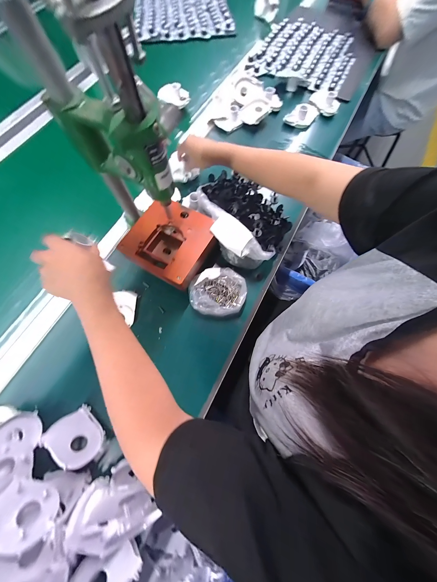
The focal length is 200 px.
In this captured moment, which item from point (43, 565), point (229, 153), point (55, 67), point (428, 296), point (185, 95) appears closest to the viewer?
point (428, 296)

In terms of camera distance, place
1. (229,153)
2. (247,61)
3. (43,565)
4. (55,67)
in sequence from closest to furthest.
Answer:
(55,67)
(43,565)
(229,153)
(247,61)

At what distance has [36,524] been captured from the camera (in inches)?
10.23

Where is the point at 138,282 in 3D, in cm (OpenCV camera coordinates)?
(-17.5, -1.8, 43.6)

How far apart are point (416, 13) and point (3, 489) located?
1.393 meters

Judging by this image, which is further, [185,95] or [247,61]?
[247,61]

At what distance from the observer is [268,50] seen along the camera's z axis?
667 mm

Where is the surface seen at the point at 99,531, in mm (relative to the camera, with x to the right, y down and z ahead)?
(-163, 331, 275)

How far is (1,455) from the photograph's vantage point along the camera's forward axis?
0.944ft

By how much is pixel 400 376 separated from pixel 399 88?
1.140m

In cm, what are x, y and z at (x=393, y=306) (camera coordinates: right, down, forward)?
(18.5, 1.7, 21.3)

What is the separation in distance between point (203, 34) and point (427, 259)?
3.475ft

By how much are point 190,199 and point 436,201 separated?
0.414 m

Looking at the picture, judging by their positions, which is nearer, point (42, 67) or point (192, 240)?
point (42, 67)

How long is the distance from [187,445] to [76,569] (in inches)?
11.22

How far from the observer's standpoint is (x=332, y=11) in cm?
71.8

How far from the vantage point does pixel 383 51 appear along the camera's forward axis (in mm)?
654

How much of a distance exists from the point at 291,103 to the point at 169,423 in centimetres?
85.8

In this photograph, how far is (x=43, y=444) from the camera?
29.7 cm

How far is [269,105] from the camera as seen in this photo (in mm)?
578

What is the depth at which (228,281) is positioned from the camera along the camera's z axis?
42.0 cm

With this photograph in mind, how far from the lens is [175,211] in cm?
40.9

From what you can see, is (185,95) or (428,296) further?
(185,95)
